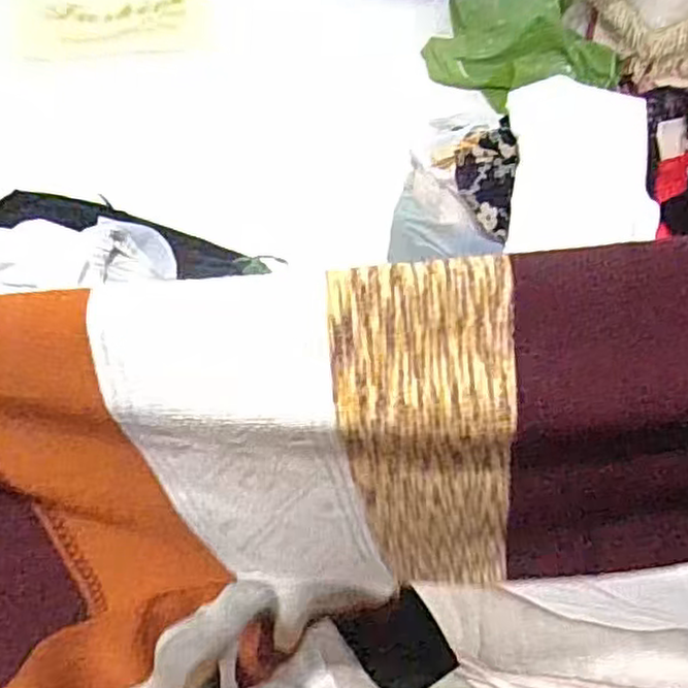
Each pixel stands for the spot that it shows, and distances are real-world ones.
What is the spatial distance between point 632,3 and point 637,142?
52.7cm

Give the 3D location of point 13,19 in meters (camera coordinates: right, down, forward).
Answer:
(-0.594, -0.585, 1.297)

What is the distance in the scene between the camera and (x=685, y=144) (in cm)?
111.7

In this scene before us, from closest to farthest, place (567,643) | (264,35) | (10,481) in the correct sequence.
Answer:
(10,481), (567,643), (264,35)

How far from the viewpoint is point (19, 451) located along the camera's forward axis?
0.850ft

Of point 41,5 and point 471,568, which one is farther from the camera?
point 41,5

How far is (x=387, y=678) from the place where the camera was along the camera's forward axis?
0.809m

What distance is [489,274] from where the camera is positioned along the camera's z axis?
0.216 m

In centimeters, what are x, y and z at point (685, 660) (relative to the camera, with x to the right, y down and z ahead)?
(39.8, 36.9, 82.3)

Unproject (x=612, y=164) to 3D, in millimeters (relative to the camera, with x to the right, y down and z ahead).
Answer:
(319, -213, 843)

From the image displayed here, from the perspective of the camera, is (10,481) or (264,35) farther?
(264,35)

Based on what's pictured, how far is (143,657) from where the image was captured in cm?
33.2

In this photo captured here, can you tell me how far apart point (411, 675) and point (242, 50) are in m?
1.105

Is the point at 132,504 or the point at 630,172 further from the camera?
the point at 630,172

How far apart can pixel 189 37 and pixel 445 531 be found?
1258 millimetres

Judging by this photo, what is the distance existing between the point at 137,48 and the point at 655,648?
4.134ft

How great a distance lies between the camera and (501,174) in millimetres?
848

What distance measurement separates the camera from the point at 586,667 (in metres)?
0.826

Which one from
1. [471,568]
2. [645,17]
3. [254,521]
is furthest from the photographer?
[645,17]

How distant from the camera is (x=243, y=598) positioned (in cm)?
34.5

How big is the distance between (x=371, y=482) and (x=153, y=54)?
49.18 inches

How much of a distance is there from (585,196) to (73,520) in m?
0.702

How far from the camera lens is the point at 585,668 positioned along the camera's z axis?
82.5 centimetres
